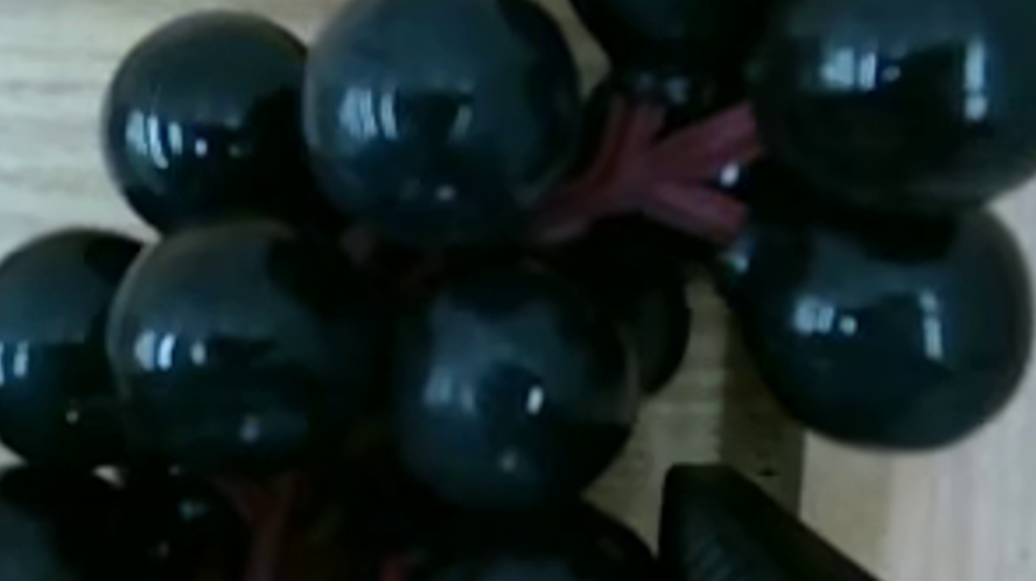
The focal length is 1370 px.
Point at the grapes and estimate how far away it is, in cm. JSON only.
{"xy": [474, 316], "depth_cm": 9.5}
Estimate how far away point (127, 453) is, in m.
0.111
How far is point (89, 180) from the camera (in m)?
0.146
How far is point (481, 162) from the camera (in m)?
0.091
